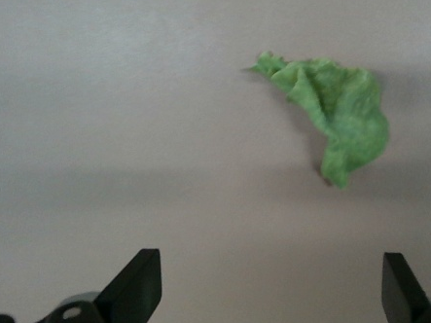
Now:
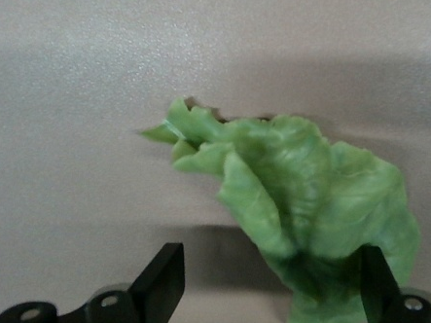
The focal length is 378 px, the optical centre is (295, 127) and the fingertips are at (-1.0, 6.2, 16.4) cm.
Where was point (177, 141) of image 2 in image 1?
[264, 72]
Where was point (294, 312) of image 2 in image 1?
[323, 153]
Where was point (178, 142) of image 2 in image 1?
[269, 70]
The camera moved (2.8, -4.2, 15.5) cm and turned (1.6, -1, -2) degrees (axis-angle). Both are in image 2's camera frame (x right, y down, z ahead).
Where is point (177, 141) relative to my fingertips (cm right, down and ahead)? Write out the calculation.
Same point in image 1: (264, 72)
Lens distortion: small
Corrected for the turn = (264, 72) rotated by (-1.6, 1, 2) degrees = (272, 82)
Disparity in x = 272 - 177 = 95 px
Pixels from centre = 272 - 295 = -23 px
Depth = (focal length × move right - pixels from centre × move ahead) / disparity = (378 × 2.8 - (-23) × 15.5) / 95 = (1058.4 - (-356.5)) / 95 = 1414.9 / 95 = 14.9 cm
Right of the camera = (x - centre x) × depth / focal length = (177 - 295) × 14.9 / 378 = -4.7 cm
Down from the camera = (y - centre y) × depth / focal length = (141 - 127) × 14.9 / 378 = 0.6 cm
From the fingertips = (right, down, depth) - fingertips = (-4.7, 0.6, 14.9) - (-1.0, 6.2, 16.4) = (-3.7, -5.6, -1.5) cm
If I closed now, would that point be between the fingertips? no
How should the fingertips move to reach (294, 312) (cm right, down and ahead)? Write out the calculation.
Same point in image 1: (323, 153)
Lens distortion: small
Corrected for the turn = (323, 153) rotated by (-1.6, 1, 2) degrees = (329, 165)
Disparity in y = 165 - 312 = -147 px
Pixels from centre = 165 - 127 = 38 px
Depth = (focal length × move down - pixels from centre × move ahead) / disparity = (378 × (-4.2) - 38 × 15.5) / (-147) = (-1587.6 - 589) / (-147) = -2176.6 / (-147) = 14.8 cm
Right of the camera = (x - centre x) × depth / focal length = (294 - 295) × 14.8 / 378 = 0.0 cm
Down from the camera = (y - centre y) × depth / focal length = (312 - 127) × 14.8 / 378 = 7.2 cm
From the fingertips = (right, down, depth) - fingertips = (0.0, 7.2, 14.8) - (-1.0, 6.2, 16.4) = (1.0, 1.0, -1.6) cm
If I closed now, would that point be between the fingertips? yes
